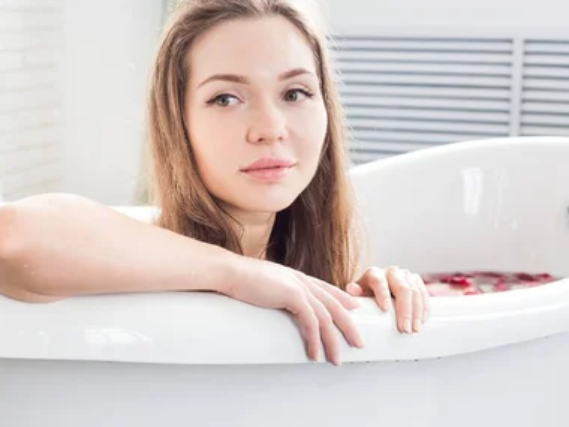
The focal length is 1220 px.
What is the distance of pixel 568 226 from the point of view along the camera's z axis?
8.66ft

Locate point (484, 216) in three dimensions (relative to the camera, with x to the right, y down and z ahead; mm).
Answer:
(435, 6, 2691)

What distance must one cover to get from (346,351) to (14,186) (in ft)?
8.07

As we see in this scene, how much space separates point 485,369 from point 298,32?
508 mm

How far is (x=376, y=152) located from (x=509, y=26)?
0.52 metres

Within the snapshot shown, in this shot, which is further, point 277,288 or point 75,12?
point 75,12

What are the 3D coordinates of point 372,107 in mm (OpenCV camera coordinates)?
(244, -297, 3428)

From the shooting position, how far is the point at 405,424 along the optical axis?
157 cm

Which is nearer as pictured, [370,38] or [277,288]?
[277,288]

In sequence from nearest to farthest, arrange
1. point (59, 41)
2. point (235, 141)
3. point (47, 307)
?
1. point (47, 307)
2. point (235, 141)
3. point (59, 41)

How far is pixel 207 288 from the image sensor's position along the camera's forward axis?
4.45 feet

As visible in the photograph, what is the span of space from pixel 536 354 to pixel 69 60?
7.95 ft

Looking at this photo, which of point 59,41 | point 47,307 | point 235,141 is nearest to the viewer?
point 47,307

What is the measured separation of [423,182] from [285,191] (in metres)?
1.15

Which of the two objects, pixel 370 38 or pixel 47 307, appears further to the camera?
pixel 370 38

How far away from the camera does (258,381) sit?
1.41 m

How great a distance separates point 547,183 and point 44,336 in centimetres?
162

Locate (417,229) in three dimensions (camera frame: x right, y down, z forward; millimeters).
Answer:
(289, 36, 2693)

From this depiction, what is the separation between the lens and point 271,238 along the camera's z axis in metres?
1.73

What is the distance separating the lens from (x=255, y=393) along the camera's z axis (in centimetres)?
142

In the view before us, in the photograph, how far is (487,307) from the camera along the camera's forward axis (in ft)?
4.95

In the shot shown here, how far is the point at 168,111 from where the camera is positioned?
1.60 metres

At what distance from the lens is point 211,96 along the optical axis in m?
1.55
